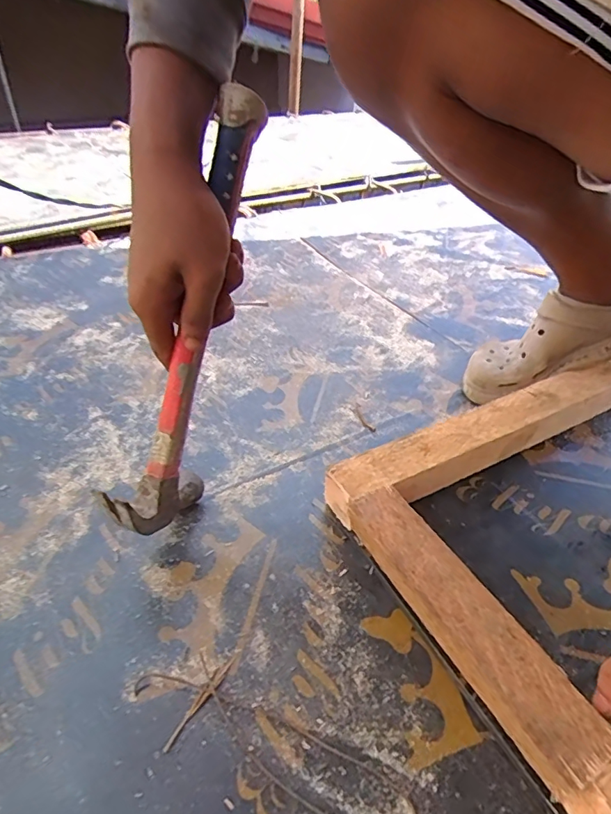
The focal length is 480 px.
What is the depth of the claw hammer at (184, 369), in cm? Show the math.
Edges: (265, 104), (134, 530)
Physical size across the line of sight: about 32.5 cm
Apparent size = sqrt((265 - 134)^2 + (530 - 104)^2) = 446 px
Distance = focal length * physical size / apparent size = 480 * 32.5 / 446 = 35.0 cm
